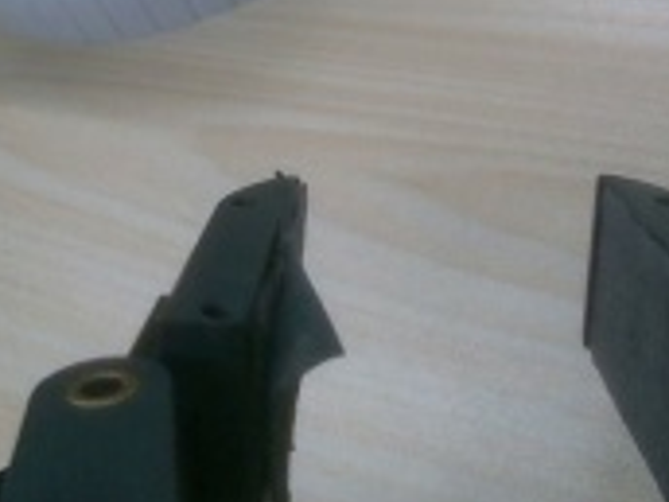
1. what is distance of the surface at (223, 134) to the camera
around 18.8 centimetres
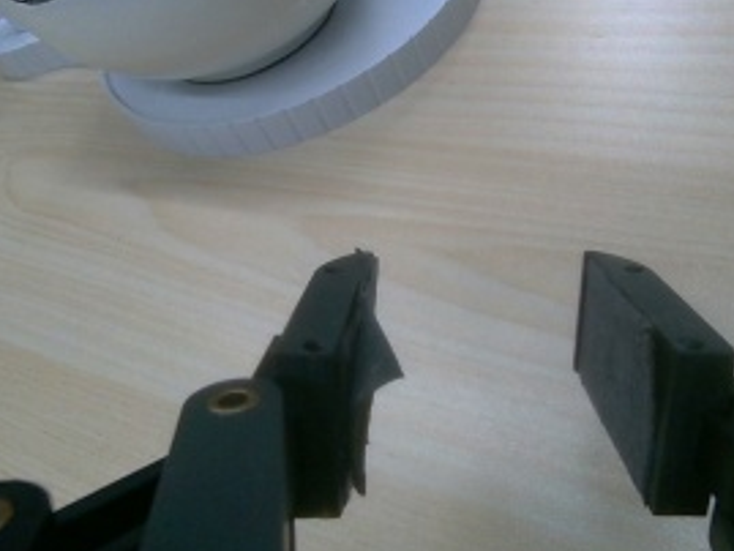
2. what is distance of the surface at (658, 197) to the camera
around 15.3 centimetres
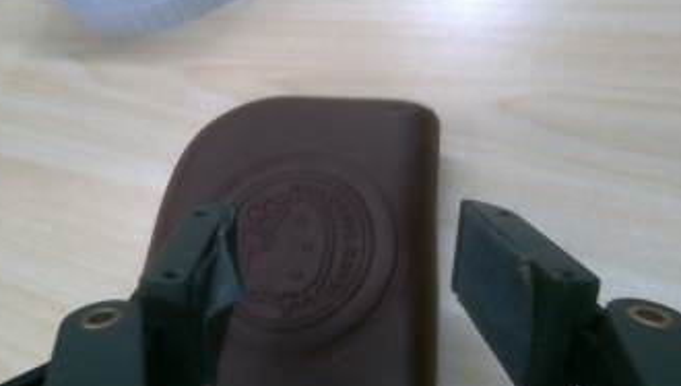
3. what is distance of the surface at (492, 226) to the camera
around 8.8 centimetres
